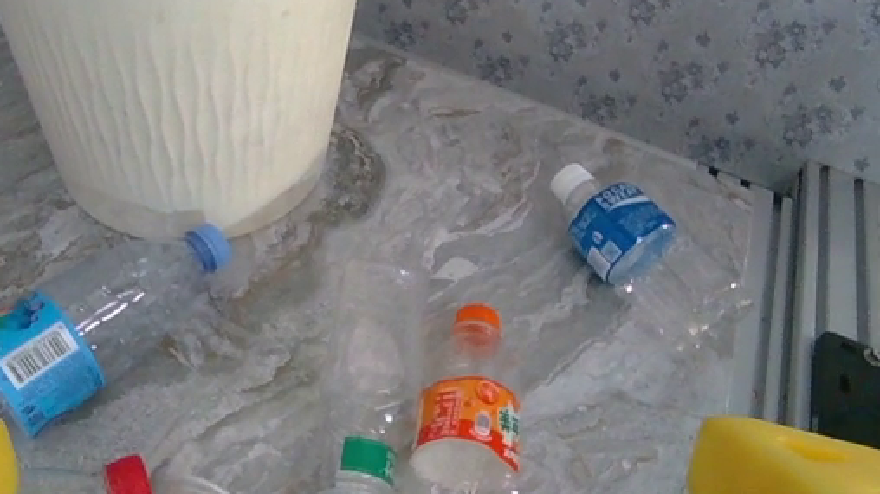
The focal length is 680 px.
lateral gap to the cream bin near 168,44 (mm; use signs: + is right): -95
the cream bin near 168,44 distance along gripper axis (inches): 11.4
